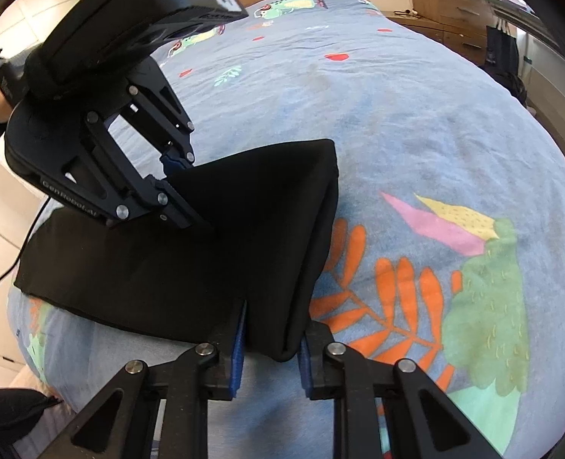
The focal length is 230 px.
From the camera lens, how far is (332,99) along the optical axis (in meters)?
0.229

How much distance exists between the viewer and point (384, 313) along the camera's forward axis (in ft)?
0.388

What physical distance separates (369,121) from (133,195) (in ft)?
0.665

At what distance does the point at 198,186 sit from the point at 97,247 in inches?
6.96

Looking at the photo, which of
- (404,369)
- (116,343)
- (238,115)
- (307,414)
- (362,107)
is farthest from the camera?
(238,115)

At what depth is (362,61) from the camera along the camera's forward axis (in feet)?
0.917

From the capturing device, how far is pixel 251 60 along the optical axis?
399mm

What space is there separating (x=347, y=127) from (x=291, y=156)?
0.088 meters

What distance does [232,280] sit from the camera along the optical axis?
0.487 ft

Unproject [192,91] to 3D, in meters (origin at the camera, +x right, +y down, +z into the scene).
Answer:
(-0.171, -0.276, 0.377)

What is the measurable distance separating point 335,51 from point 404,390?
0.469 metres

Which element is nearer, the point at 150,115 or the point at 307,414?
the point at 307,414

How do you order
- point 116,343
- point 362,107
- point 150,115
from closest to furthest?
1. point 150,115
2. point 116,343
3. point 362,107

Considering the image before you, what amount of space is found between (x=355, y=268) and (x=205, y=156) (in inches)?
7.36

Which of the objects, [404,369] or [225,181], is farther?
[225,181]

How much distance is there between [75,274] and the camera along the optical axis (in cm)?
20.5

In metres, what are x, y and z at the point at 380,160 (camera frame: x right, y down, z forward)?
(0.078, -0.055, 0.167)

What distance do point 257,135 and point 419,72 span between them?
259 millimetres

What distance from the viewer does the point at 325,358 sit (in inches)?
2.89

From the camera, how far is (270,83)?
295mm

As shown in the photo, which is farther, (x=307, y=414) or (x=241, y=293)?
(x=241, y=293)

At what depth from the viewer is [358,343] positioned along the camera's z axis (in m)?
0.114

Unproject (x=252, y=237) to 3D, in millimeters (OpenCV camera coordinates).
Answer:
(-20, 5, 156)
